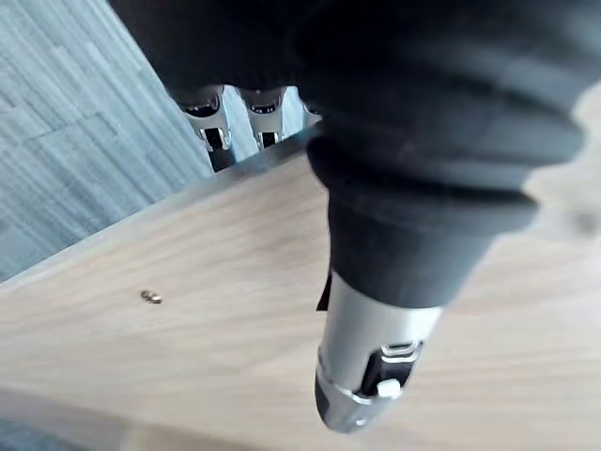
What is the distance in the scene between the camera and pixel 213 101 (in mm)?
126

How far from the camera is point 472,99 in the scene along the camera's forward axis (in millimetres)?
43

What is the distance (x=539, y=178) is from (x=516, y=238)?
1.17 inches

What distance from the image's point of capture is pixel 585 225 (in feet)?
0.416

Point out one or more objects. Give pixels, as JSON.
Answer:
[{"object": "door panel", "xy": [188, 311]}]

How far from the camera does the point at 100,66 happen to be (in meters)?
0.794

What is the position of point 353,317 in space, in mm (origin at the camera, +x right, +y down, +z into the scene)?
(11, 21, 73)

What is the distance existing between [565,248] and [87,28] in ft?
3.755

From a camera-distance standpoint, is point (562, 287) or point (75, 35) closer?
point (562, 287)

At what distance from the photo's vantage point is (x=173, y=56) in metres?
0.068

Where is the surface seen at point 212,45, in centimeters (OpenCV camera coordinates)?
(-2.1, -4.0, 6.2)

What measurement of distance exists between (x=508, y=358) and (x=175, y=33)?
22.1 centimetres

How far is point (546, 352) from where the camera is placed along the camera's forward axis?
0.163 metres

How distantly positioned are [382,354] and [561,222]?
0.115 m

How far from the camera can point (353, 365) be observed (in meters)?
0.079

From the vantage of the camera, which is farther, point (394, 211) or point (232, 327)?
point (232, 327)

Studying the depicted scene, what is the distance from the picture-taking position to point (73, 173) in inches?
27.59

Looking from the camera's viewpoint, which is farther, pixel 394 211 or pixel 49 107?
pixel 49 107
